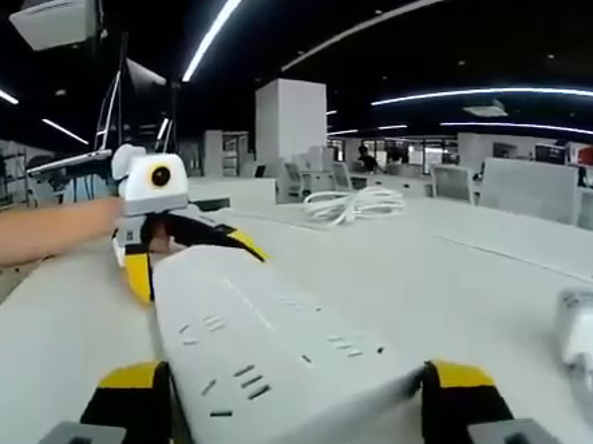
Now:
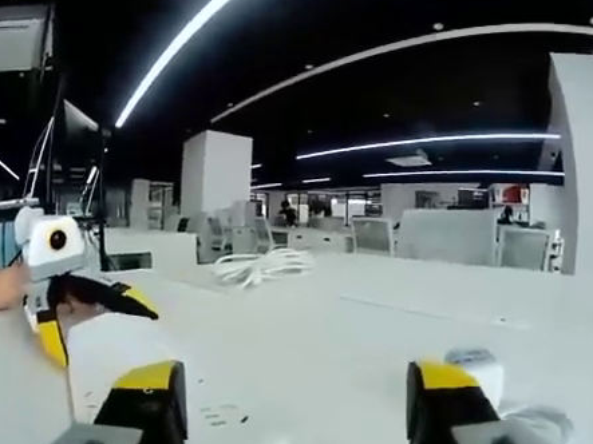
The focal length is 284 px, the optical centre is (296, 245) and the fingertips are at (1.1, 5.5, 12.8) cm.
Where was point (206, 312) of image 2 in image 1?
[304, 246]
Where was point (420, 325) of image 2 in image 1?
[521, 271]
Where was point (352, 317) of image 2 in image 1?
[454, 257]
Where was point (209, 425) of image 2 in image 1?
[344, 356]
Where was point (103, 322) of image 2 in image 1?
[197, 255]
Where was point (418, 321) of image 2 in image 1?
[518, 267]
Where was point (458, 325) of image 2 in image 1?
[555, 275]
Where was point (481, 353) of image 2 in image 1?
out of view
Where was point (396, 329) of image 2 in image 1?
[500, 273]
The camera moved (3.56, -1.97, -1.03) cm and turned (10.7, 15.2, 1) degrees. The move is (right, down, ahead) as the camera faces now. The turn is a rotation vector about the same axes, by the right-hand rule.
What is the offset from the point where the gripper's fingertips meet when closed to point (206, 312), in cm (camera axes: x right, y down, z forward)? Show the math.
Same point in image 1: (304, 246)
Lens distortion: too large to triangulate
Depth by eye ≈ 35.2 cm
Right of the camera ≈ -11.8 cm
Down from the camera ≈ 8.8 cm
Offset = (right, down, depth) − fingertips = (-11.8, 8.8, 35.2) − (1.1, 5.5, 12.8) = (-12.9, 3.3, 22.4) cm
Would closing now pinch that exact spot? no
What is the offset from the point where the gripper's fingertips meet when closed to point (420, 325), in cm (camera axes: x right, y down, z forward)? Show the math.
Same point in image 1: (521, 271)
Lens distortion: too large to triangulate
Depth by eye ≈ 30.6 cm
Right of the camera ≈ 14.9 cm
Down from the camera ≈ 9.7 cm
Offset = (right, down, depth) − fingertips = (14.9, 9.7, 30.6) − (1.1, 5.5, 12.8) = (13.8, 4.2, 17.8) cm
Would closing now pinch that exact spot? no
